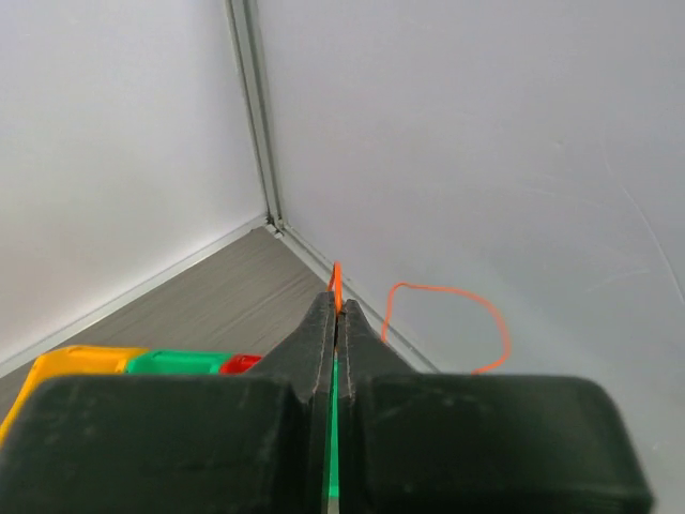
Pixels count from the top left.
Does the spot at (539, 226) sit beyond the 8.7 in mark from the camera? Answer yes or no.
Yes
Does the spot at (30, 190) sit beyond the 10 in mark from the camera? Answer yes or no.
Yes
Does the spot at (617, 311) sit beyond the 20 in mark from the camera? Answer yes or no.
No
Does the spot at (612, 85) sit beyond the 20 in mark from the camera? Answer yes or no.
No
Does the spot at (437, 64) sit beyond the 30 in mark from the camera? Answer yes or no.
No
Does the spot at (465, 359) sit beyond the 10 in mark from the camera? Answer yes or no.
Yes
